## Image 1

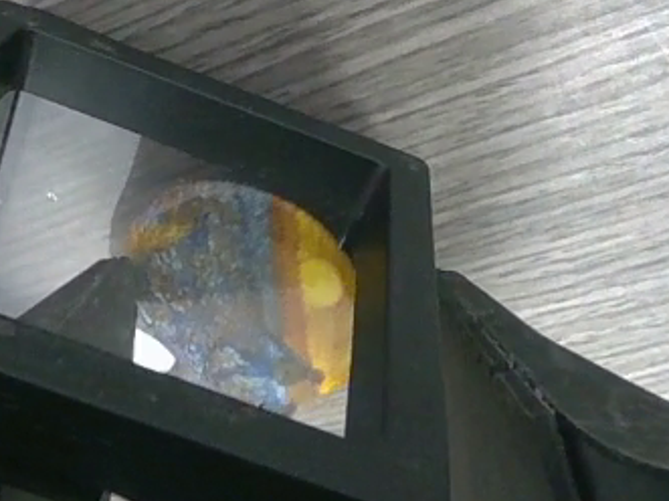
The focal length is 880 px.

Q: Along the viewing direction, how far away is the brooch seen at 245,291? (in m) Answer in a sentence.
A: That's 0.135 metres.
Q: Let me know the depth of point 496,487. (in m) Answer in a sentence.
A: The depth is 0.099 metres.
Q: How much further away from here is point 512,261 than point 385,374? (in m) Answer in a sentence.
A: I'd say 0.061 metres.
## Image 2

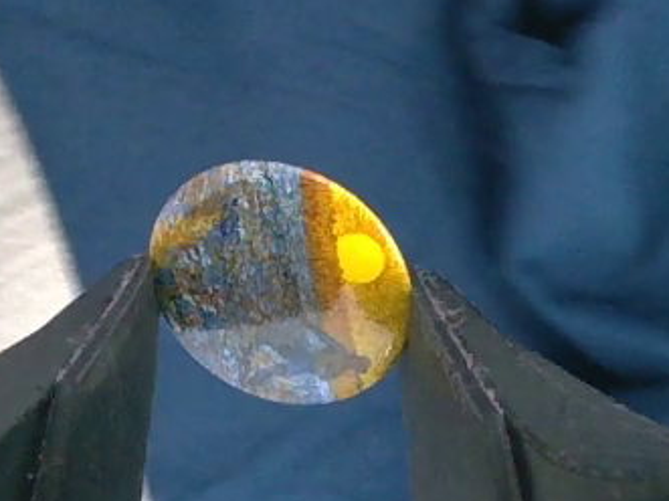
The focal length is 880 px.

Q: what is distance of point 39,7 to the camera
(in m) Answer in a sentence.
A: I'd say 0.237 metres.
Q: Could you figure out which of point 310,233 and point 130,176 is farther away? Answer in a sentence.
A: Point 130,176 is further.
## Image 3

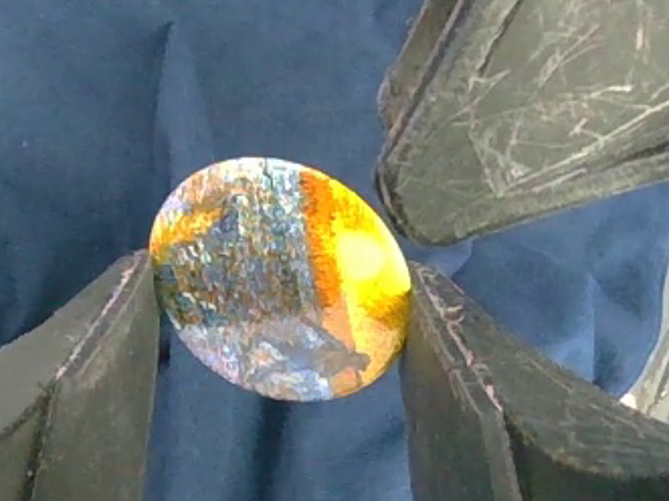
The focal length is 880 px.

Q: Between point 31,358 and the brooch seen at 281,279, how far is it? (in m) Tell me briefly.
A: Close to 0.046 metres.
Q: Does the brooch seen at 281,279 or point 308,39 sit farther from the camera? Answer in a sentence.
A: Point 308,39 is more distant.
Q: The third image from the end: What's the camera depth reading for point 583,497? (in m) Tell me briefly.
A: Roughly 0.072 metres.
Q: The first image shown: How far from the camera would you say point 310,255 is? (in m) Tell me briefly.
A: Looks like 0.133 metres.
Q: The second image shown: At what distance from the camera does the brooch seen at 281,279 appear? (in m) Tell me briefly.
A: Approximately 0.134 metres.
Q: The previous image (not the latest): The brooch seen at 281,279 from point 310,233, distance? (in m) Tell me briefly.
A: Approximately 0.009 metres.
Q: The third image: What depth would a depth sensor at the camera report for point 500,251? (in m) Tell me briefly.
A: Somewhere near 0.329 metres.
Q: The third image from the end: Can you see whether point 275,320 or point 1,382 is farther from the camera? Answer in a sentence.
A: Point 275,320, it's more distant.
